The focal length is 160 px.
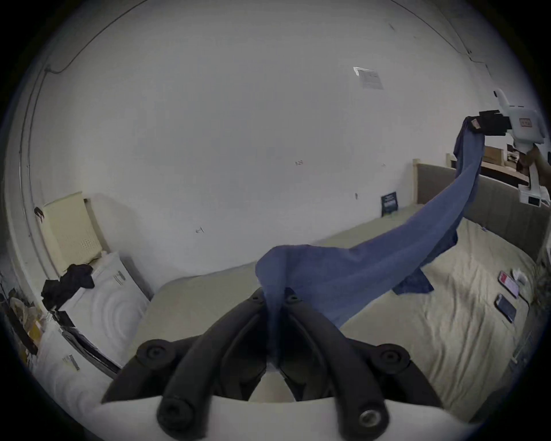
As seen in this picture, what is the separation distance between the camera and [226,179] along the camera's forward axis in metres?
0.801

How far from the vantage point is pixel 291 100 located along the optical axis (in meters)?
0.710

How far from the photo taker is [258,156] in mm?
788

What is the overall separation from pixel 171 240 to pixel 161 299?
36.2cm

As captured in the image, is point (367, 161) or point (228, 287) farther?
point (367, 161)

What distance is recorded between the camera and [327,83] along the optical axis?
2.269 ft

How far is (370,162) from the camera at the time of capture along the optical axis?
891mm

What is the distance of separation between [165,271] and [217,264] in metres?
0.390

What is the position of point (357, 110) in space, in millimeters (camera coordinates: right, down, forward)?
(503, -682, 768)

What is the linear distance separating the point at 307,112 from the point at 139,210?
1.130 m

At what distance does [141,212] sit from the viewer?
76.6 cm

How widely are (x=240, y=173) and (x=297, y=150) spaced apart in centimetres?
32.4

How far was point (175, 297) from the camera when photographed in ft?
2.365

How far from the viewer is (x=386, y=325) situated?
1.177 feet

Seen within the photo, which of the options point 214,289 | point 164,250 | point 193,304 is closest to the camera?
point 193,304

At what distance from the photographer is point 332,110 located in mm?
755

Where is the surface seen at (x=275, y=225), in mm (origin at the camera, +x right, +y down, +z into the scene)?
(-1, 26, 922)

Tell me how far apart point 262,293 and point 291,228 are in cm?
85.0

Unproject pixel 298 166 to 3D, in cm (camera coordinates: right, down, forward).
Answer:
(12.3, -29.4, 83.7)

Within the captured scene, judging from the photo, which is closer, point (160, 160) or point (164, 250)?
point (160, 160)

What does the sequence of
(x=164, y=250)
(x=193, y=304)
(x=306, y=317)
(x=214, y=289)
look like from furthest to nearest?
(x=164, y=250)
(x=214, y=289)
(x=193, y=304)
(x=306, y=317)

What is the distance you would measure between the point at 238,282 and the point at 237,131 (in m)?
0.767
